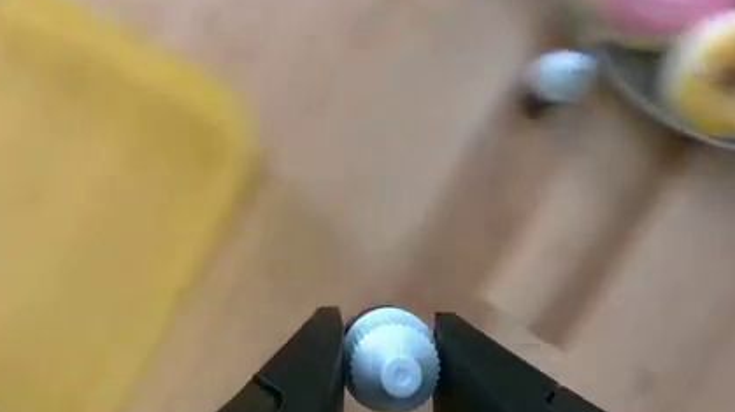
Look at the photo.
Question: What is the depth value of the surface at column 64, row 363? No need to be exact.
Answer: The surface at column 64, row 363 is at a depth of 25 cm.

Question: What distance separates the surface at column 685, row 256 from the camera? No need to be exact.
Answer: The distance from the camera to the surface at column 685, row 256 comes out to 25 cm.

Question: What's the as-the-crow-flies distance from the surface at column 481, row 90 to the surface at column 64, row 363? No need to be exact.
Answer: The distance of the surface at column 481, row 90 from the surface at column 64, row 363 is about 23 cm.

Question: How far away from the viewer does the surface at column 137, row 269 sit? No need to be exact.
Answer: From the lens, the surface at column 137, row 269 is about 25 cm away.

